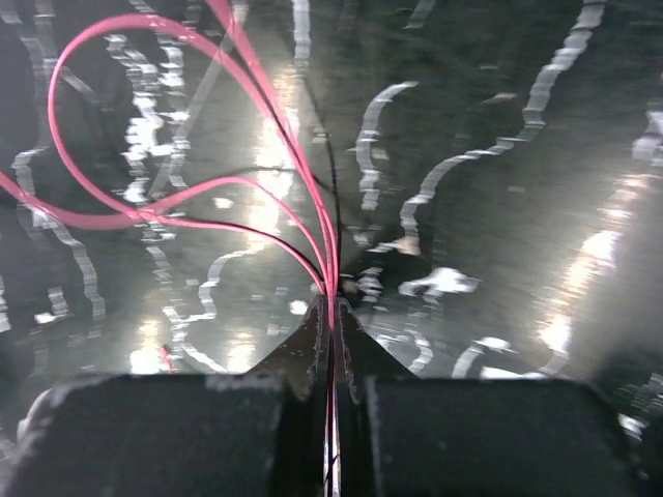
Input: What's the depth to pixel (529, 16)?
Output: Maybe 4 inches.
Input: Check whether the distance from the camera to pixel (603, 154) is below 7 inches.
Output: yes
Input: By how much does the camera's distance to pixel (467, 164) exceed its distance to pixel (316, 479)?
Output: About 2 inches.
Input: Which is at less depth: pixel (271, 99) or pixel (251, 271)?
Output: Pretty sure it's pixel (271, 99).
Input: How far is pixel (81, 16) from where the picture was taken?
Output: I'd say 5 inches.
